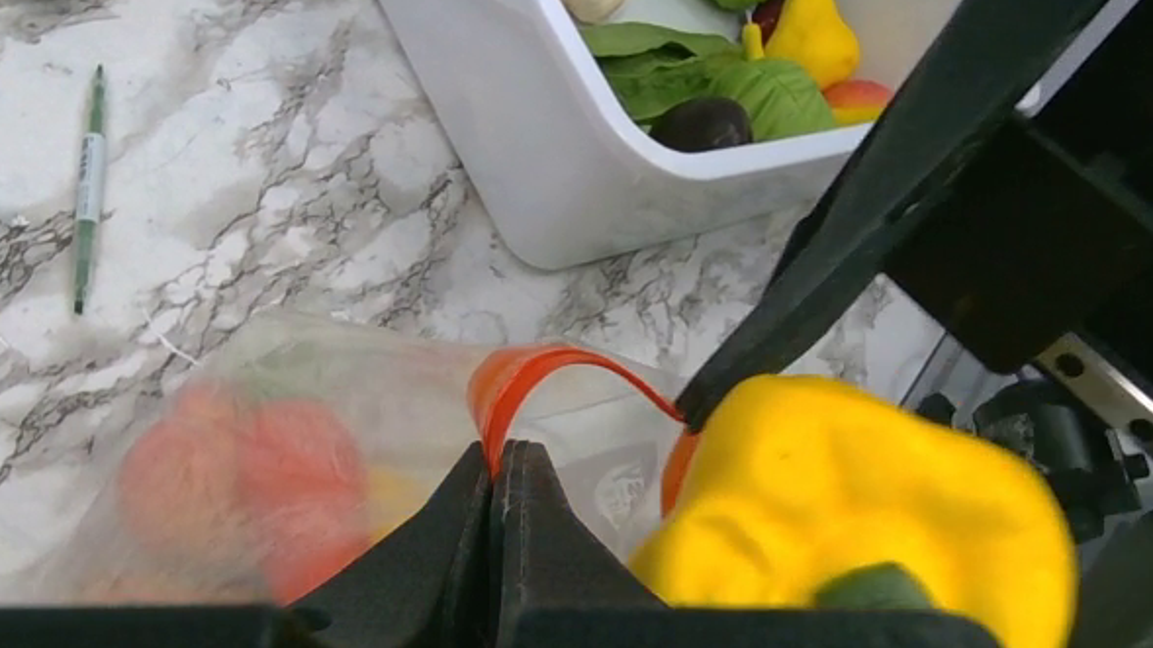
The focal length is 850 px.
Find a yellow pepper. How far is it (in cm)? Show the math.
Location: (836, 488)
Edges: (689, 467), (1072, 616)
Size in pixels = √((1072 - 689)² + (616 - 467)²) = 411 px
True size ≈ 6.2 cm
Depth = focal length · true size / size in pixels = 850 · 6.2 / 411 = 12.8 cm
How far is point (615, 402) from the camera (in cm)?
48.9
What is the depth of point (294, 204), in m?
0.443
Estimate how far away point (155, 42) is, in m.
0.442
